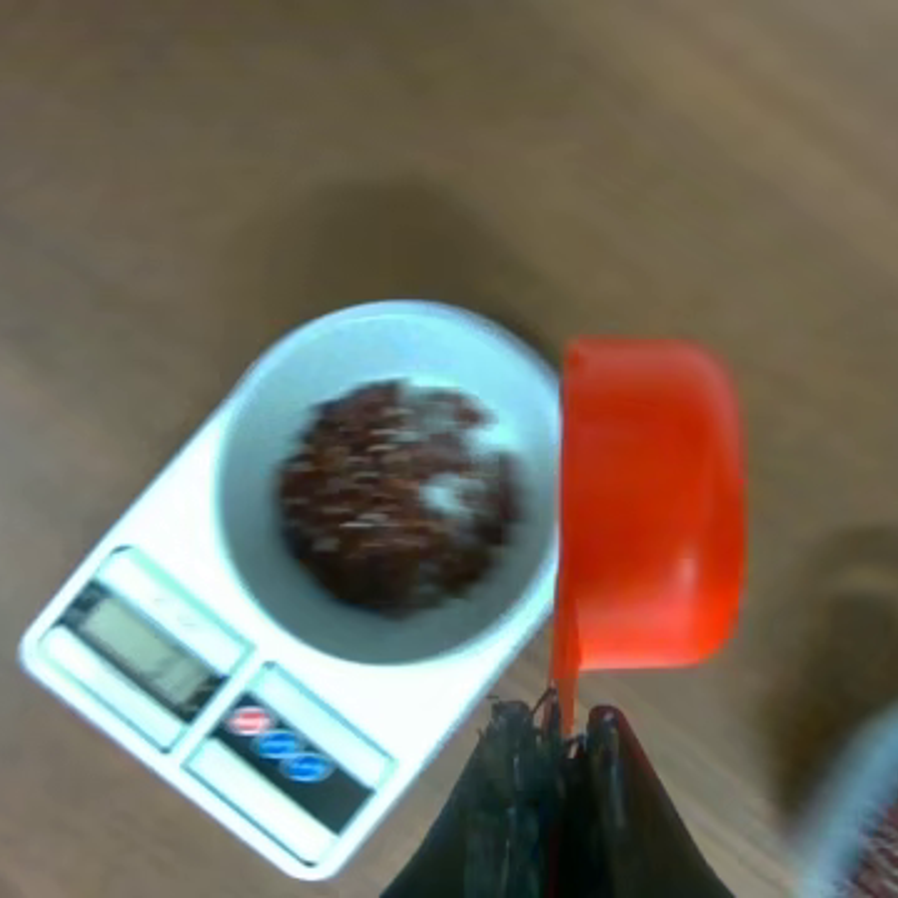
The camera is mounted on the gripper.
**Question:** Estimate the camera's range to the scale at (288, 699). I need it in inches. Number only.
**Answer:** 12.6

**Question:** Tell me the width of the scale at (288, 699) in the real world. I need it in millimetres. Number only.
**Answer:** 156

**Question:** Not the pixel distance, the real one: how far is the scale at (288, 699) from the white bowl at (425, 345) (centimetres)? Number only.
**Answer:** 15.2

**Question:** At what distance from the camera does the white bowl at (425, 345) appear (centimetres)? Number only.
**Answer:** 29.7

